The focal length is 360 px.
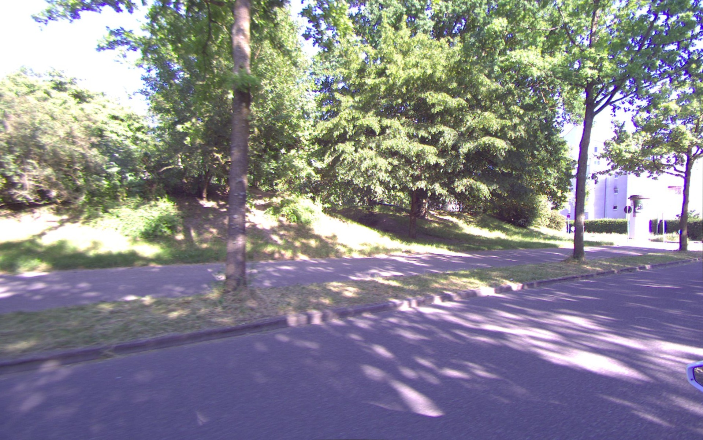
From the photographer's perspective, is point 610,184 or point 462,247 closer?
point 462,247

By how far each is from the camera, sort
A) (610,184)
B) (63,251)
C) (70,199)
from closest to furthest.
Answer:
(63,251) < (70,199) < (610,184)

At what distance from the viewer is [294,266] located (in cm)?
995

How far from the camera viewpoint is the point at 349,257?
11877mm

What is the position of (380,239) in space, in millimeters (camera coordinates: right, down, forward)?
(1122, 696, 15475)

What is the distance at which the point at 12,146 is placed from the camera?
366 inches

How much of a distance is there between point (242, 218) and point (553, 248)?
17786 millimetres

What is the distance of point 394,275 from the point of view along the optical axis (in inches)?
356

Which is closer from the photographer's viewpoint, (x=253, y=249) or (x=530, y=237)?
(x=253, y=249)

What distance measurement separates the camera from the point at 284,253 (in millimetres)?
11690

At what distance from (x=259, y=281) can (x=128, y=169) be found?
27.9 feet

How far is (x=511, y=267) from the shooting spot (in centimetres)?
1071

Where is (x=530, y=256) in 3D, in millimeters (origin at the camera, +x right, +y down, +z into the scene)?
(7302, 1324, 14939)

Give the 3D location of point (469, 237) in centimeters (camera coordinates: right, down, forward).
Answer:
(672, 84, 2091)

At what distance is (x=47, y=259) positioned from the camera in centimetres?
853

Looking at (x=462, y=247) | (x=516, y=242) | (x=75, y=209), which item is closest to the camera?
(x=75, y=209)

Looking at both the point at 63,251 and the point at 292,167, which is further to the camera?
the point at 292,167

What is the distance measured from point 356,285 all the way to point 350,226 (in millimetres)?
8200

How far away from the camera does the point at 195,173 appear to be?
13.7 m

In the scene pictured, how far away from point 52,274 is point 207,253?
3.57 m

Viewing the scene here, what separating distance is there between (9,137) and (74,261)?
405 centimetres

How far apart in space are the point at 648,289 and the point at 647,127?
55.8 ft

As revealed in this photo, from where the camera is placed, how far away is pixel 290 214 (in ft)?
45.5
